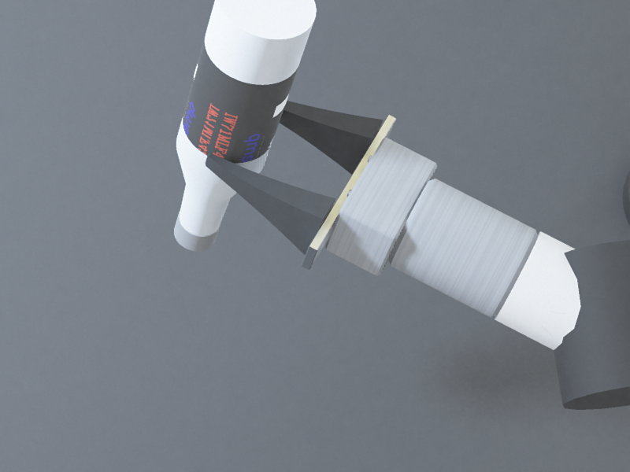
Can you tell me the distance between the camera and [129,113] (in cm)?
145.6

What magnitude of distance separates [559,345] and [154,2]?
1.897 feet

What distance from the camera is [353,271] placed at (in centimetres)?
142.0

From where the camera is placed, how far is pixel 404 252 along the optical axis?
3.494ft

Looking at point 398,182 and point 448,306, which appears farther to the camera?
point 448,306

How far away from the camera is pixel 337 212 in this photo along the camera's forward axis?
1.065 metres

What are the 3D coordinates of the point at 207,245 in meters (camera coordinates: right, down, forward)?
(-0.074, 0.006, 1.178)

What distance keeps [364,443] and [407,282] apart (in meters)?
0.139

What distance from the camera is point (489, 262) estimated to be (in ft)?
3.458

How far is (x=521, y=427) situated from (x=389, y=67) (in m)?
0.329

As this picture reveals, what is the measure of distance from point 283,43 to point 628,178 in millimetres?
500

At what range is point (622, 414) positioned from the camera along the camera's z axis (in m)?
1.389

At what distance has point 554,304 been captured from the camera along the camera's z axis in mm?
1051

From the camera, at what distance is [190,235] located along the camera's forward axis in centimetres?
116.7

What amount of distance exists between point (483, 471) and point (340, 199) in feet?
1.283

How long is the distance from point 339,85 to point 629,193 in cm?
26.4

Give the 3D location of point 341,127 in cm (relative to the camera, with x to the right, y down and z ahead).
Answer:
(1.7, -7.0, 110.4)

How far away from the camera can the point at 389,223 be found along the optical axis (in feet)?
3.463

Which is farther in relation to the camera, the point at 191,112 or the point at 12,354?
the point at 12,354

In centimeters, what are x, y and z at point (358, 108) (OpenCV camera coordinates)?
(3.7, -11.0, 145.7)

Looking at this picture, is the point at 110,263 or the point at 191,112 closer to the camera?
the point at 191,112
